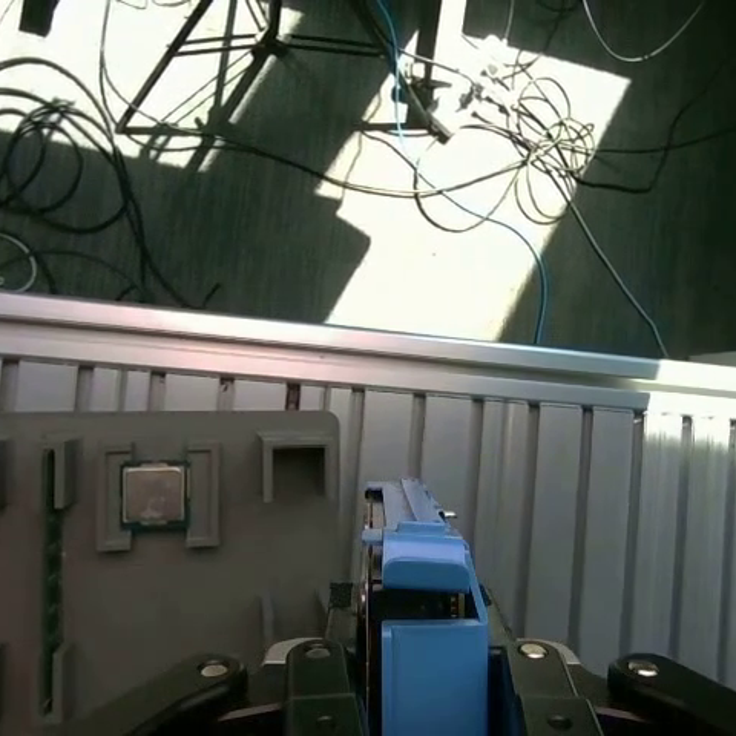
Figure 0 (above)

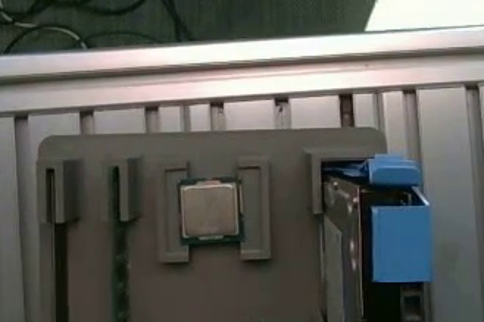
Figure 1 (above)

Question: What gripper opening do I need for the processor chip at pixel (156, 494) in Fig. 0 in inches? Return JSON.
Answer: {"answer_in": 1.3}

